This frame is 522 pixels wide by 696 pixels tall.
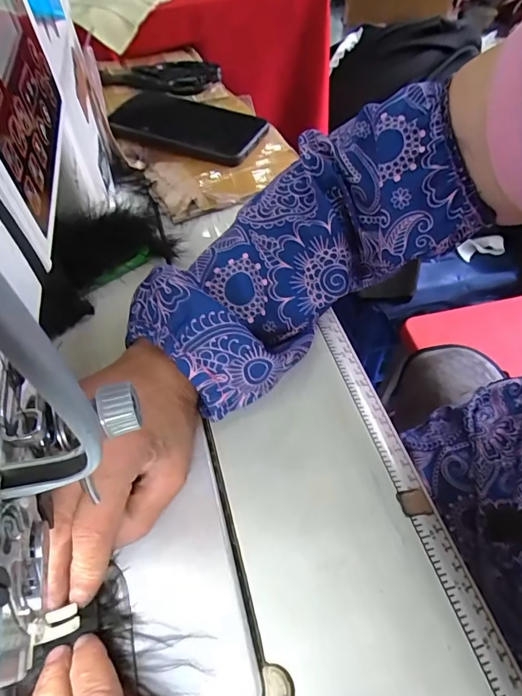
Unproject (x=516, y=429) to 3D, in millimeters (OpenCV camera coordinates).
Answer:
(244, 78, 420)

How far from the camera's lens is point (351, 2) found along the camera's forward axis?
210.7 cm

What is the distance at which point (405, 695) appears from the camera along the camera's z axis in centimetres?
19.2

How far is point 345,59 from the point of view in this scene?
920 mm

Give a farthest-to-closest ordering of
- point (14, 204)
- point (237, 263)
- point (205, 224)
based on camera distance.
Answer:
point (205, 224), point (237, 263), point (14, 204)

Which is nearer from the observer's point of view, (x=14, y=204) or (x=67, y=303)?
(x=14, y=204)

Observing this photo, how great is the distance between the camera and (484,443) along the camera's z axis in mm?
418

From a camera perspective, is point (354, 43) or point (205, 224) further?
point (354, 43)

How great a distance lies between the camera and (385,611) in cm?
21.3

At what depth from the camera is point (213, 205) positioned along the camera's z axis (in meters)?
0.40

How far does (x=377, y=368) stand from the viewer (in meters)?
0.93

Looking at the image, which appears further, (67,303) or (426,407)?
(426,407)

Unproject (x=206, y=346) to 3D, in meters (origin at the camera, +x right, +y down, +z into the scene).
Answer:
(-0.029, -0.001, 0.236)

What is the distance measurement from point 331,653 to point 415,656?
0.04 meters

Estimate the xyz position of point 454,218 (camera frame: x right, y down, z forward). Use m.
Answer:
(0.119, -0.080, 0.271)

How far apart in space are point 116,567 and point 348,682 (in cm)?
12.3

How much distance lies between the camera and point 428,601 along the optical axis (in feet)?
0.70

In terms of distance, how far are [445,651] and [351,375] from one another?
0.16m

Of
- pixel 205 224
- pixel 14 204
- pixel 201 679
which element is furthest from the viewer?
pixel 205 224

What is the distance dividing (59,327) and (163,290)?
0.12 metres

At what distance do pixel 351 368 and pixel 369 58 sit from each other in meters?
0.86

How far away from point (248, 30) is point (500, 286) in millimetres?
584

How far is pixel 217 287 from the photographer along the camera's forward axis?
27.8 centimetres
